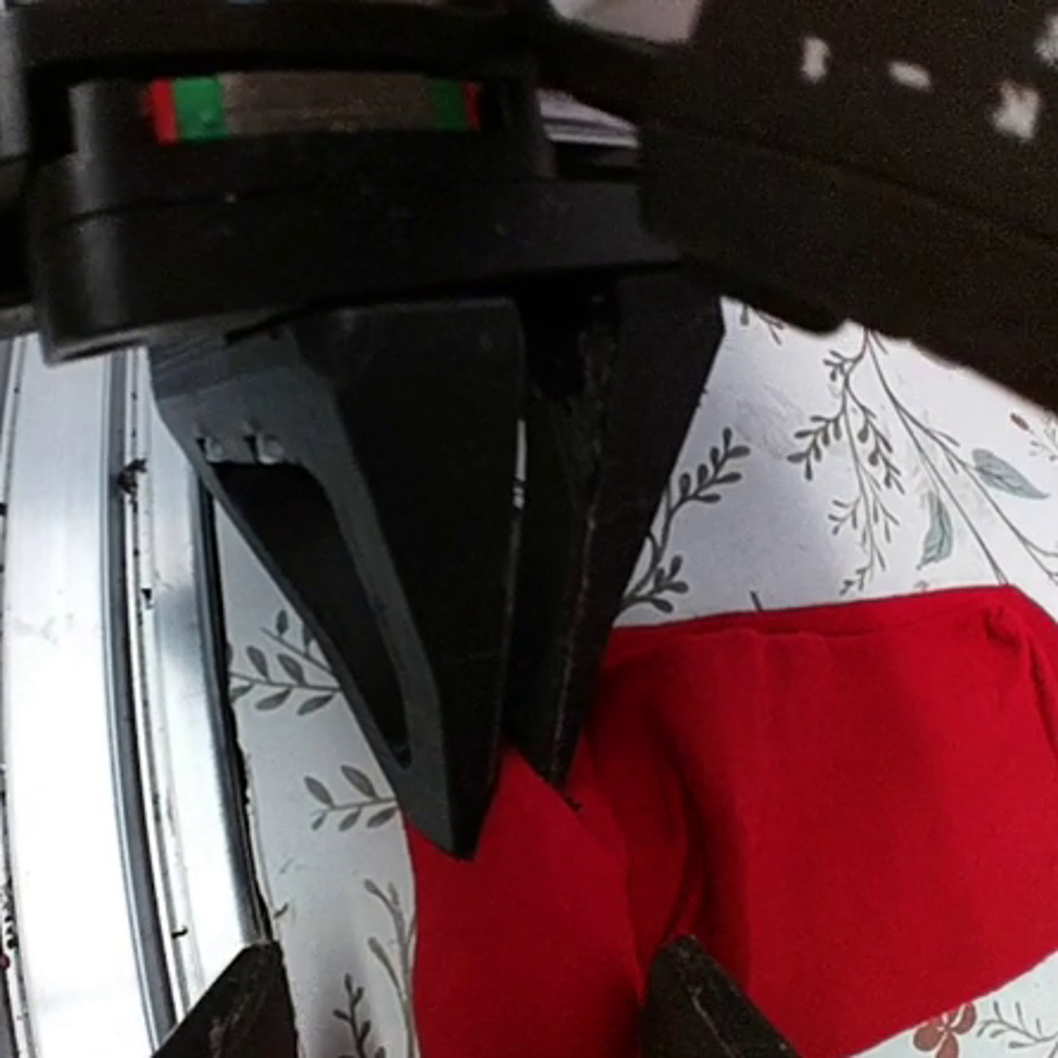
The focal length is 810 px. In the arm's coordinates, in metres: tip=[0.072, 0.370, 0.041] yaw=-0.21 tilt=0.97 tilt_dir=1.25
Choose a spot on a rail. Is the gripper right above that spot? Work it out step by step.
Rail: pixel (53, 712)
Where the gripper would land: (463, 978)
Offset right in the picture ≈ -0.069 m
Offset up in the picture ≈ 0.041 m
Picture right, in the arm's axes = (cos(yaw), sin(yaw)) = (cos(-0.21), sin(-0.21)) = (0.978, -0.208)
Picture up, in the arm's axes = (-sin(yaw), cos(yaw)) = (0.208, 0.978)
Move = offset right * picture right + offset up * picture up = -0.069 * (0.978, -0.208) + 0.041 * (0.208, 0.978) = (-0.059, 0.054) m
Target = tip + move = (0.072, 0.370) + (-0.059, 0.054) = (0.013, 0.424) m
Length of the move = sqrt((-0.059)^2 + 0.054^2) = 0.080 m
Lined up (within 0.02 m)? 0.080 >= 0.02, so no
